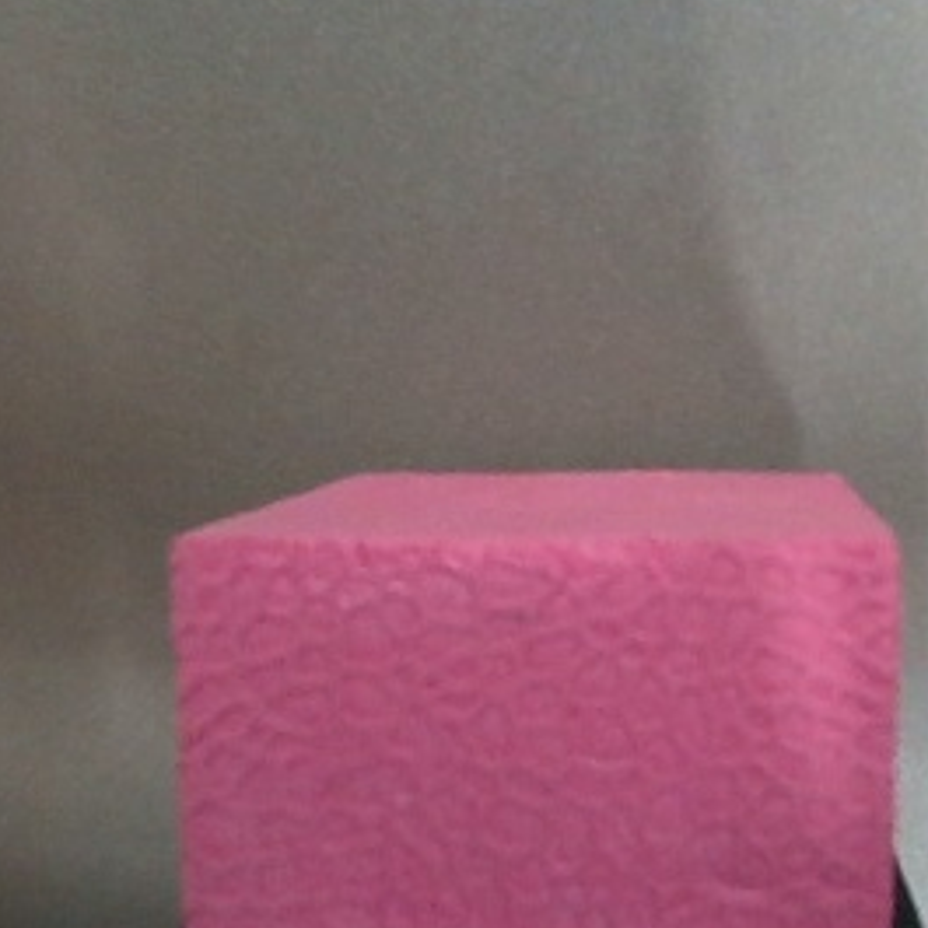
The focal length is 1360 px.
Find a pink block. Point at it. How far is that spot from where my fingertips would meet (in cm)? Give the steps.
Where the fingertips would meet: pixel (577, 927), depth ≈ 16.4 cm
Pink block: pixel (537, 740), depth ≈ 10.2 cm
Ahead = object depth - fingertip depth = 10.2 - 16.4 = -6.2 cm
Right of the fingertips ≈ 0.1 cm
Down from the fingertips ≈ -3.8 cm
Straight-line distance = √(ahead² + right² + down²) = √((-6.2)² + 0.1² + (-3.8)²) = 7.3 cm
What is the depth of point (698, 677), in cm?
10.2
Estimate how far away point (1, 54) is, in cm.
17.7
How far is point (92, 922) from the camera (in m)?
0.18
